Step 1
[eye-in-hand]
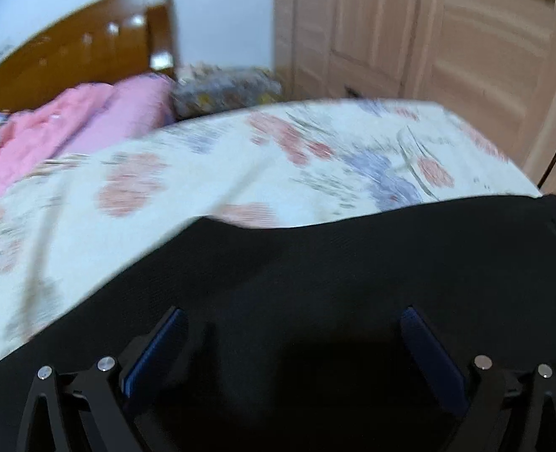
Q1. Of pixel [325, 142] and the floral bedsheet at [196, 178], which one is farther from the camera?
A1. Pixel [325, 142].

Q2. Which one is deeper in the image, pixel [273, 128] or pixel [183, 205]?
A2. Pixel [273, 128].

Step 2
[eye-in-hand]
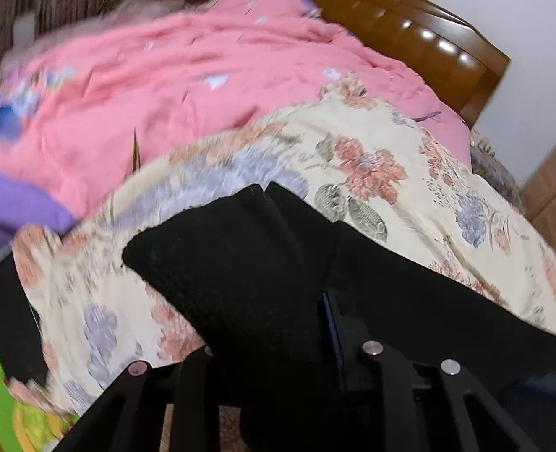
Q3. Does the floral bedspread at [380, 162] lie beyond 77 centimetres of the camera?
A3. No.

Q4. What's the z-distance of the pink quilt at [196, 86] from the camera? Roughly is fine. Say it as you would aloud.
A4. Forty-two centimetres.

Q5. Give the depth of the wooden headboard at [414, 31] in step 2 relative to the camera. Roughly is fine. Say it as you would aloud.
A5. One hundred eight centimetres.

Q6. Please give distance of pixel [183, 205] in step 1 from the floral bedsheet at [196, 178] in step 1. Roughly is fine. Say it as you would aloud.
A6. Four centimetres.

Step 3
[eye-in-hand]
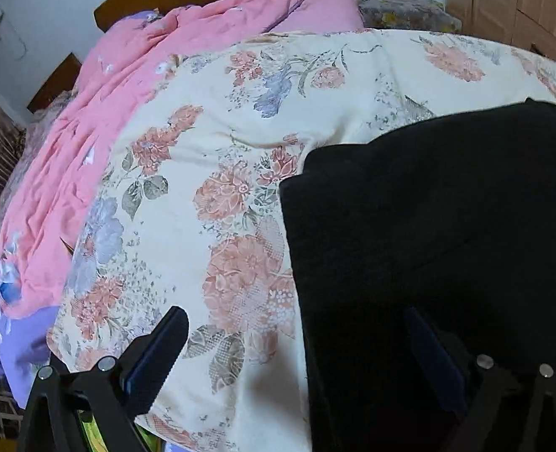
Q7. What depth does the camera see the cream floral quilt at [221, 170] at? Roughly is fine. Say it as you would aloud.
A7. Twenty-seven centimetres.

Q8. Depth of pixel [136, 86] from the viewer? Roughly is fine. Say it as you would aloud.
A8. Sixty-one centimetres.

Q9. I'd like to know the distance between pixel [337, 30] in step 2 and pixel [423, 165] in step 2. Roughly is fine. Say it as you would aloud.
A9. One hundred nineteen centimetres.

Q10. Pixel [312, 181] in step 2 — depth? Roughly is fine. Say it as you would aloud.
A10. Twenty-five centimetres.

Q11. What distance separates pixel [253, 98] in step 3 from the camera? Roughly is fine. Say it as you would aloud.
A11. Thirty-three centimetres.

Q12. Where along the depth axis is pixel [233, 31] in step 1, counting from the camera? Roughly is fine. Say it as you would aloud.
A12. One hundred twenty-three centimetres.

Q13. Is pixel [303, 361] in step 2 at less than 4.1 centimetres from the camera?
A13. No.

